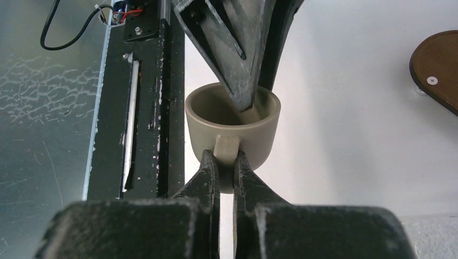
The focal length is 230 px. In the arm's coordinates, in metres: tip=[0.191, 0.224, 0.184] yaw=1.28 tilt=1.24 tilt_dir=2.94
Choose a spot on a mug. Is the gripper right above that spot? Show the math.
Mug: at (228, 130)
Spot straight below the gripper: (228, 155)
Offset right in the image ~ 0.004 m
Offset up in the image ~ 0.010 m
Image right, in the arm's axes = (cos(yaw), sin(yaw)) = (cos(1.28), sin(1.28)) = (0.287, 0.958)
Image up, in the arm's axes = (-sin(yaw), cos(yaw)) = (-0.958, 0.287)
Move = offset right * image right + offset up * image up = 0.004 * (0.287, 0.958) + 0.010 * (-0.958, 0.287) = (-0.008, 0.007) m
Goal = tip + move = (0.191, 0.224) + (-0.008, 0.007) = (0.183, 0.231) m
Length of the move = sqrt((-0.008)**2 + 0.007**2) = 0.011 m
Lined up (within 0.02 m)? 0.011 < 0.02, so yes
